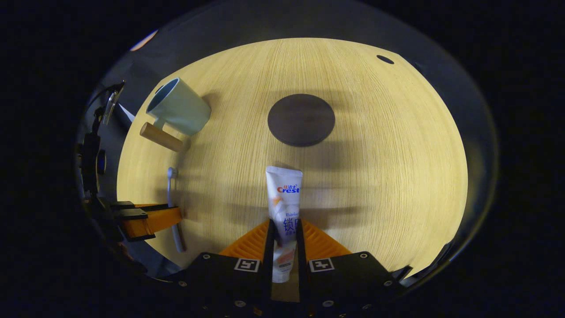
distance camera point [236, 163]
[cm] Number only.
16.3

What's the distance to point [289, 149] from the camera position, in cm? Number only.
15.5

If I drew a straight line from point [236, 163] to point [231, 193], how long would it be, in cm? Number only.
4.1

what's the real distance point [182, 218] to point [289, 149]
[cm] Number only.
20.1

Camera distance of point [252, 146], in cm? Number only.
16.4

For this image, determine the depth of point [208, 128]. [cm] Number only.
18.6

